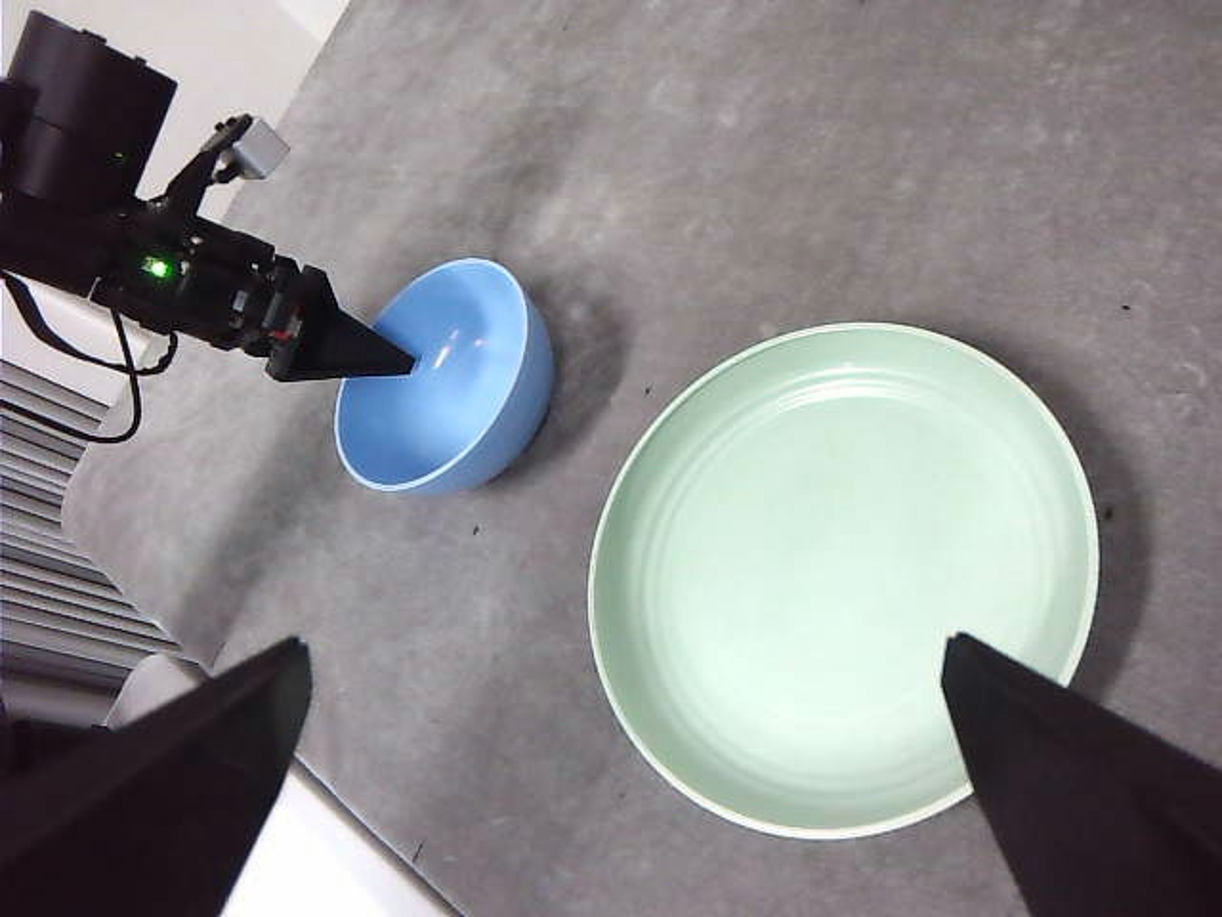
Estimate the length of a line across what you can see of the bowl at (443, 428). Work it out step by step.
Physical span ~ 12.7 cm
Opposite edges: (395, 490), (510, 274)
Span in pixels = sqrt((510 - 395)**2 + (490 - 274)**2) = 245 px
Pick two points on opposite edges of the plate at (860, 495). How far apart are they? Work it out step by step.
Physical span ~ 19.6 cm
Opposite edges: (664, 778), (1013, 375)
Span in pixels = sqrt((1013 - 664)**2 + (778 - 375)**2) = 533 px
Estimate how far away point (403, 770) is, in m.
0.43
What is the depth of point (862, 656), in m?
0.33
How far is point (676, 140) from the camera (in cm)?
49.7
